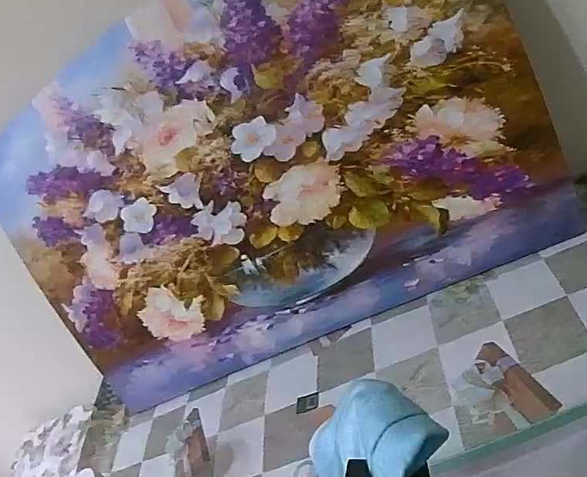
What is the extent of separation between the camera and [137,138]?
0.468m

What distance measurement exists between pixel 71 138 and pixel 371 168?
319 mm

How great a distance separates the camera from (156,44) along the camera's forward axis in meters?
0.434

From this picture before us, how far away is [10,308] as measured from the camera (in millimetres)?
658

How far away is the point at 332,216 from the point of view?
18.15 inches

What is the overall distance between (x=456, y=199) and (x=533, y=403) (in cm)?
20.4

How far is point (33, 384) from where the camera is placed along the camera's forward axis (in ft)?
2.413

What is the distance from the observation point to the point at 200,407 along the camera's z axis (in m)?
0.528

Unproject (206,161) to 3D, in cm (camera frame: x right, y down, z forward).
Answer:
(-8.6, -7.7, 46.5)

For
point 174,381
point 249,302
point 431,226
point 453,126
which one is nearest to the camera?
point 453,126

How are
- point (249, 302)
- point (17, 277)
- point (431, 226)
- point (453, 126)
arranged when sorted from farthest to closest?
point (17, 277) → point (249, 302) → point (431, 226) → point (453, 126)

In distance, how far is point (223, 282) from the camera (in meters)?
0.505

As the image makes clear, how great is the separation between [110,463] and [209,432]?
180 mm

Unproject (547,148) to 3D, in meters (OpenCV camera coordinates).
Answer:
(0.229, -0.094, 0.400)

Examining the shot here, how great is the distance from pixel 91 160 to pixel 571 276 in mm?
492

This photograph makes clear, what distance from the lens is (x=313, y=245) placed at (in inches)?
18.70

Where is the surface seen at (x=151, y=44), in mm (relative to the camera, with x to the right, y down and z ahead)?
(-144, -195, 435)

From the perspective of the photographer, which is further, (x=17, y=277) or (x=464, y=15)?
(x=17, y=277)

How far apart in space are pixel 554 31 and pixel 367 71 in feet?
0.680

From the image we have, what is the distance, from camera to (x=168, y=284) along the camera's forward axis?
20.39 inches

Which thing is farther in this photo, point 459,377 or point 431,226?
point 431,226

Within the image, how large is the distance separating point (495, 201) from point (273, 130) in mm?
217

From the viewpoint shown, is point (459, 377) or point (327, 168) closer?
point (459, 377)
